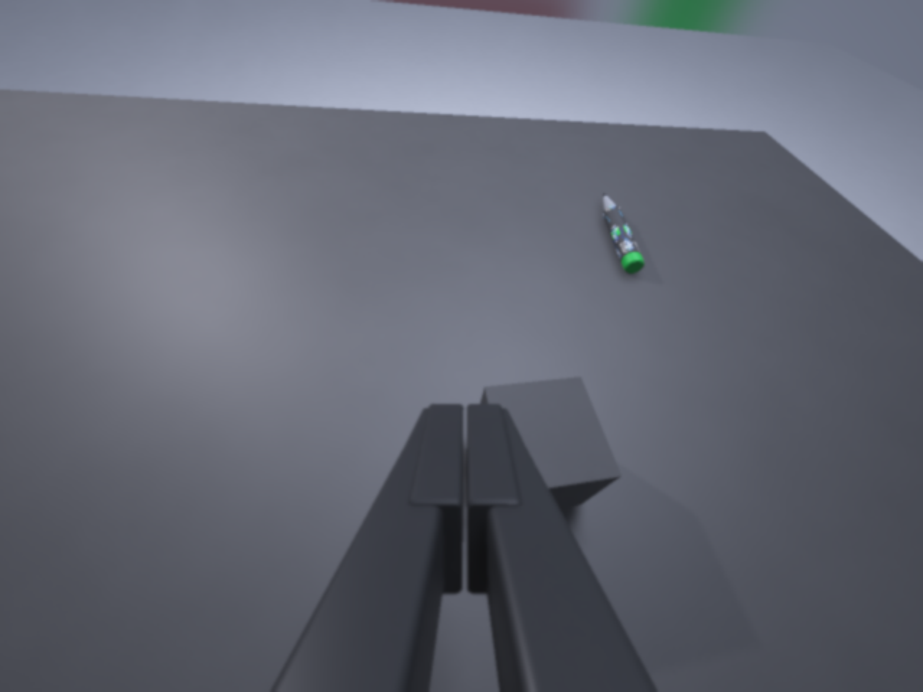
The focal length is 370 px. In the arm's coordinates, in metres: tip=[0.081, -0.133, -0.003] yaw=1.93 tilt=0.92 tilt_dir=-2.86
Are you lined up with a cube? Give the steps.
Cube: at (560, 436)
Spot straight below the gripper: (446, 510)
Offset right in the image ≈ 0.043 m
Offset up in the image ≈ 0.019 m
Image right, in the arm's axes = (cos(yaw), sin(yaw)) = (cos(1.93), sin(1.93)) = (-0.352, 0.936)
Image up, in the arm's axes = (-sin(yaw), cos(yaw)) = (-0.936, -0.352)
Move = offset right * image right + offset up * image up = 0.043 * (-0.352, 0.936) + 0.019 * (-0.936, -0.352) = (-0.033, 0.034) m
Goal = tip + move = (0.081, -0.133) + (-0.033, 0.034) = (0.048, -0.099) m
Length of the move = sqrt((-0.033)^2 + 0.034^2) = 0.047 m
Lined up (within 0.02 m)? 0.047 >= 0.02, so no
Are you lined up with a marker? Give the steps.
Marker: at (622, 237)
Spot straight below the gripper: (446, 510)
Offset right in the image ≈ 0.131 m
Offset up in the image ≈ 0.200 m
Image right, in the arm's axes = (cos(yaw), sin(yaw)) = (cos(1.93), sin(1.93)) = (-0.352, 0.936)
Image up, in the arm's axes = (-sin(yaw), cos(yaw)) = (-0.936, -0.352)
Move = offset right * image right + offset up * image up = 0.131 * (-0.352, 0.936) + 0.200 * (-0.936, -0.352) = (-0.233, 0.052) m
Goal = tip + move = (0.081, -0.133) + (-0.233, 0.052) = (-0.152, -0.081) m
Length of the move = sqrt((-0.233)^2 + 0.052^2) = 0.239 m
Lined up (within 0.02 m)? 0.239 >= 0.02, so no
